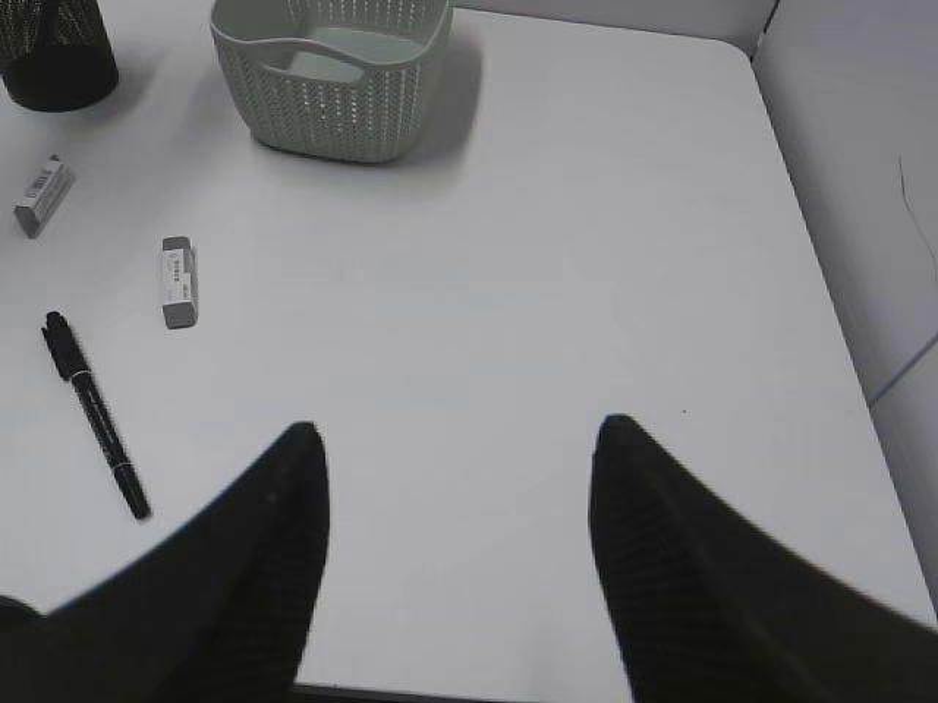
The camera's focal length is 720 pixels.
Query: Sweeping sideways from the photo's centre, which direction gets you to the edge without ever passing the grey-and-white eraser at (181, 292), left or right?
Result: right
Query: Would taping a card over the right half of the image leave the grey-and-white eraser mostly uncovered?
Result: yes
